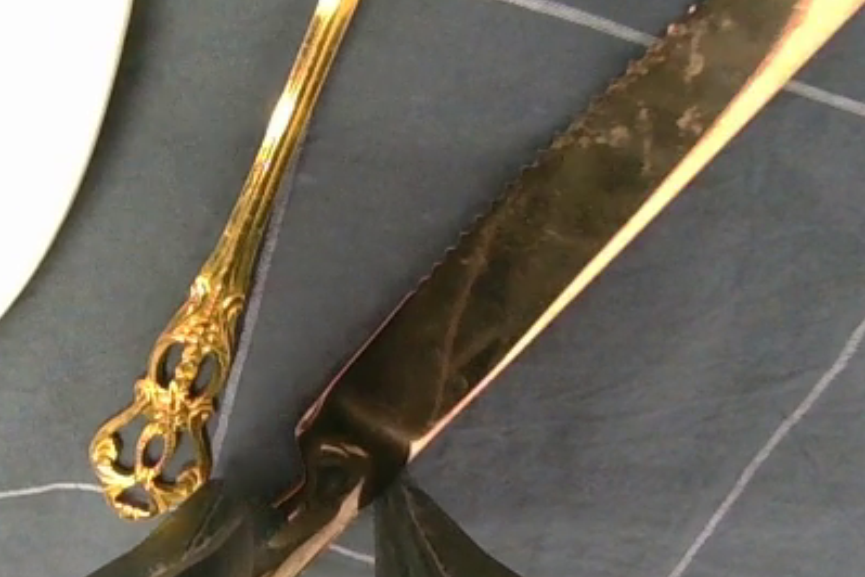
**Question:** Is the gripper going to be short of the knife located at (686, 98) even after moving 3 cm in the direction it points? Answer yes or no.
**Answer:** No

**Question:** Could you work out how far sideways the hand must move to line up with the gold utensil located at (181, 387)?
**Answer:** Left by 2.1 cm

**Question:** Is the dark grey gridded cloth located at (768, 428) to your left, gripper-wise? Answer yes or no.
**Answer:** No

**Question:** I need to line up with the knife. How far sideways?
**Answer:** Right by 4.8 cm

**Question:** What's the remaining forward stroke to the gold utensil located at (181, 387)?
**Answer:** 0.7 cm

